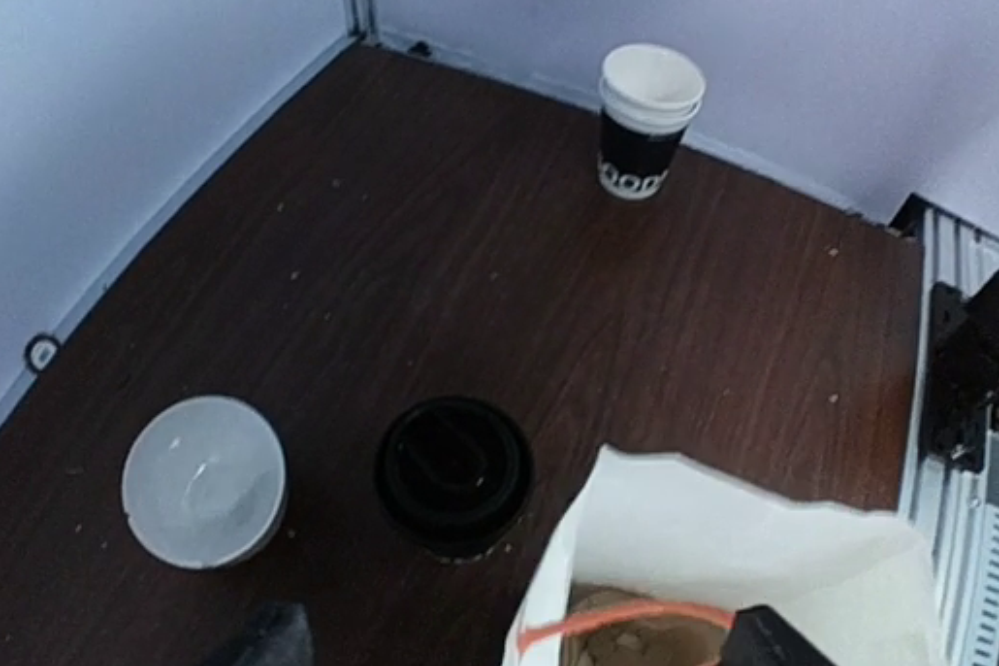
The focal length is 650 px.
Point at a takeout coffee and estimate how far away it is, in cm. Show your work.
Position in the image: (452, 476)
Edge pixels: (394, 420), (512, 521)
Size in pixels = √((512 - 394)² + (521 - 420)²) = 155 px
Actual size ≈ 8.2 cm
Distance = focal length × actual size / size in pixels = 650 × 8.2 / 155 = 34.4 cm
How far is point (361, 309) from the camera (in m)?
0.53
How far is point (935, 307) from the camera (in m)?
0.55
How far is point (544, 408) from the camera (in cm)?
48.7
